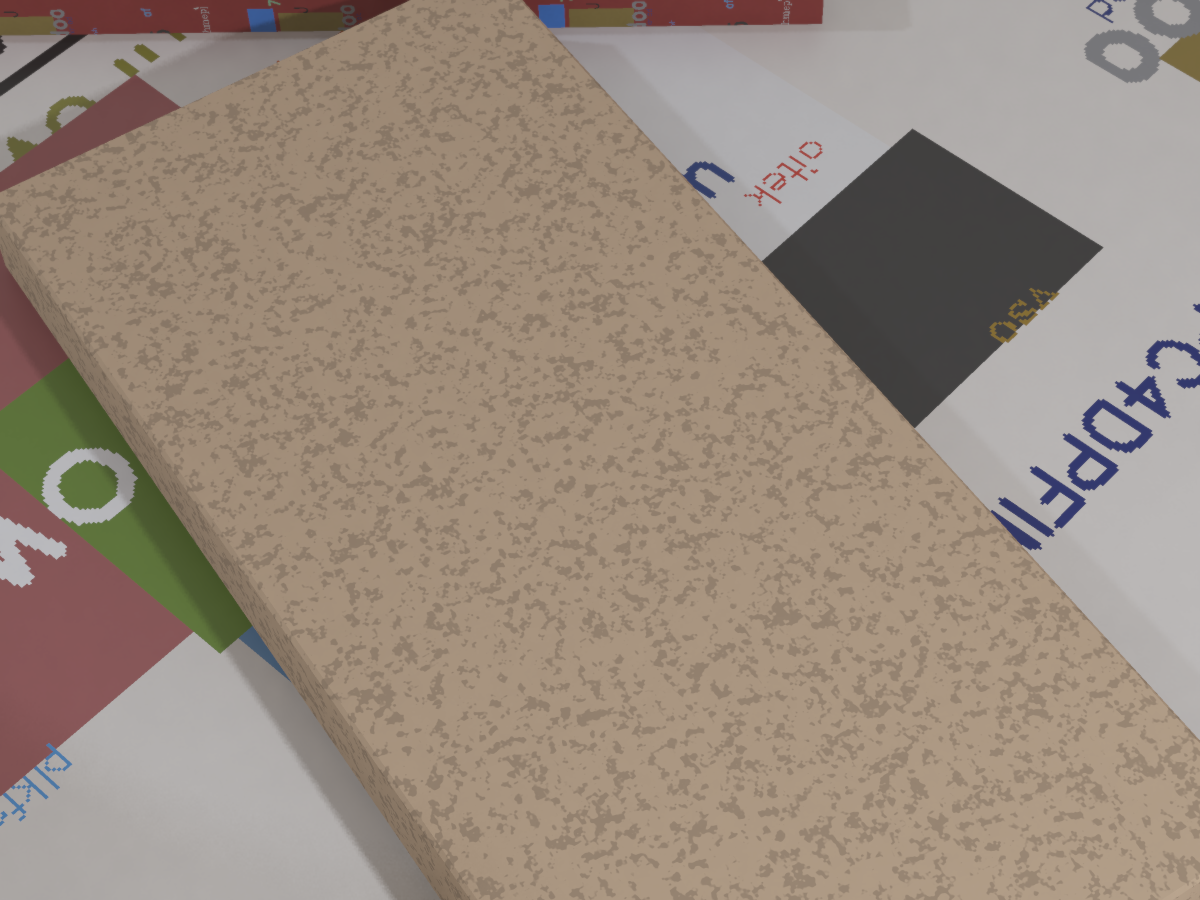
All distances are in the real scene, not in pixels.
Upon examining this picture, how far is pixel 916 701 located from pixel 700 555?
0.048 metres

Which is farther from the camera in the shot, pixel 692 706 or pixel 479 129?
pixel 479 129

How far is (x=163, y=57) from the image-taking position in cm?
58.0

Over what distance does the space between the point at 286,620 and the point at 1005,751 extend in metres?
0.128

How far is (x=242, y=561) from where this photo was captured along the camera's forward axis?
0.474 m

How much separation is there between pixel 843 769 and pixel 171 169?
0.189 metres

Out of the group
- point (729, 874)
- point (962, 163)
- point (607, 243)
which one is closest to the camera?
point (729, 874)

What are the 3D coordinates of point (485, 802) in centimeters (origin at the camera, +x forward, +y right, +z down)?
(44.4, -1.9, 5.9)

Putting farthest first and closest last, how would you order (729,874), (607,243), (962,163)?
(962,163)
(607,243)
(729,874)

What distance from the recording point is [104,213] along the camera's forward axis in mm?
524

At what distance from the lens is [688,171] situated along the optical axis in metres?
0.557

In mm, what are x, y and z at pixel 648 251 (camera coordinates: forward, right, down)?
(515, 9, -39)

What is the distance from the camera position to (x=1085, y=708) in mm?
452

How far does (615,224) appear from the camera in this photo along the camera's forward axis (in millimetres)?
519

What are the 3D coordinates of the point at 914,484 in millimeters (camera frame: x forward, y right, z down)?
(481, 57, 6)

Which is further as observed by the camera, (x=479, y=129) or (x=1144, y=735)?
(x=479, y=129)

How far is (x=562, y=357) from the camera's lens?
19.69 inches

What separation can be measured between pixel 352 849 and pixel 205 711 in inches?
1.58

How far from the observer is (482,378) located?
0.498m

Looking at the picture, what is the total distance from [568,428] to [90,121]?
0.482 feet

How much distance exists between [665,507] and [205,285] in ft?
0.340

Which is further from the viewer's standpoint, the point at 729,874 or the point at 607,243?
the point at 607,243

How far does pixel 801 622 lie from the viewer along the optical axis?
0.464 meters
